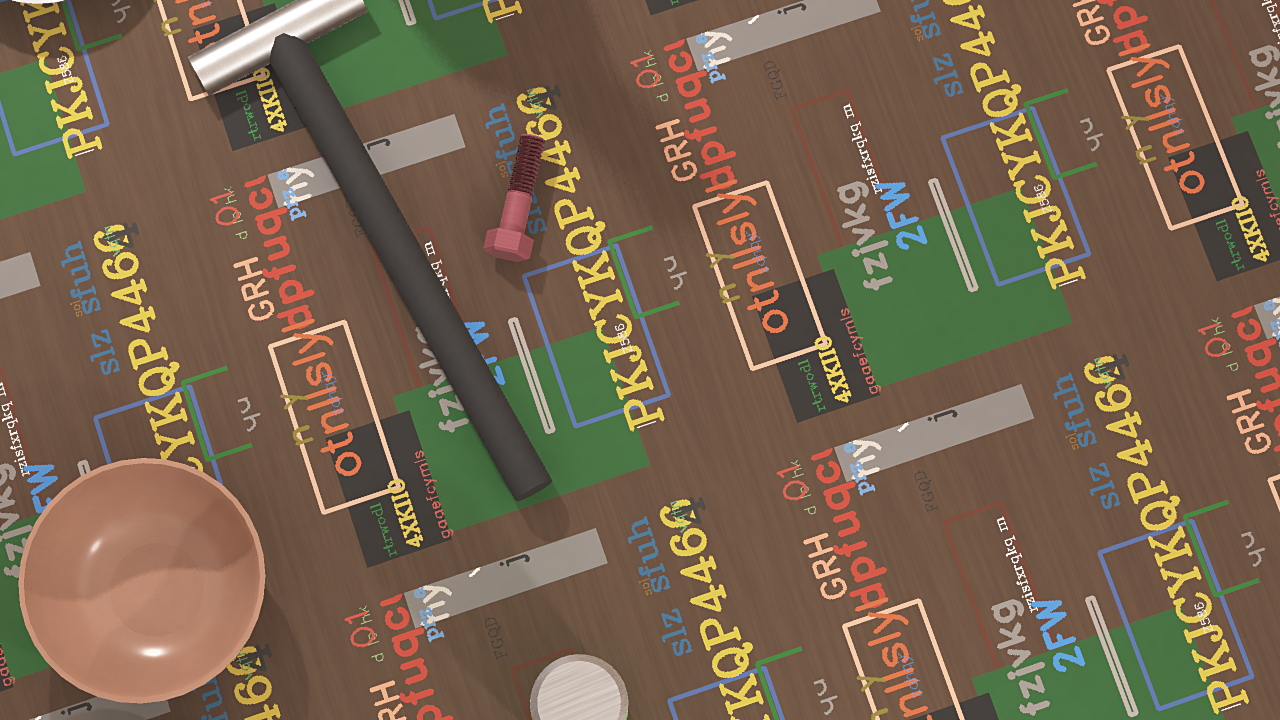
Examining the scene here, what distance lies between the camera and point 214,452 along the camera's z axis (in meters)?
1.594

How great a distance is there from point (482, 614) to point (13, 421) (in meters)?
0.305

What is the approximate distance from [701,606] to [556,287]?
0.212m

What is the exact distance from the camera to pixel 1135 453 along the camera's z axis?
159.8cm

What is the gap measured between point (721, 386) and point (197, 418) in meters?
0.315

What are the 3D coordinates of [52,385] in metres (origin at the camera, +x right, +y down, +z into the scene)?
(-0.353, 0.015, 1.601)

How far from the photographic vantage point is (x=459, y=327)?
1588 millimetres

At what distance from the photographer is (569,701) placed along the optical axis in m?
1.433

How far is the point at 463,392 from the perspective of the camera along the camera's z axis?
5.183ft

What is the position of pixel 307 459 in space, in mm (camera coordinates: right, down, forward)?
(-199, 60, 1594)

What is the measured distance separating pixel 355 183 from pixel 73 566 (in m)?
0.282

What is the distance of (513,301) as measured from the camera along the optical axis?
1614 millimetres

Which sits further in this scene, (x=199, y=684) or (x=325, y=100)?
(x=325, y=100)

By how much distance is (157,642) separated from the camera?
61.67 inches

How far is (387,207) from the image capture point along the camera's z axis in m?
1.600

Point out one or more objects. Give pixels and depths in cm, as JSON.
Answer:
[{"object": "bowl", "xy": [141, 580], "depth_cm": 157.4}]
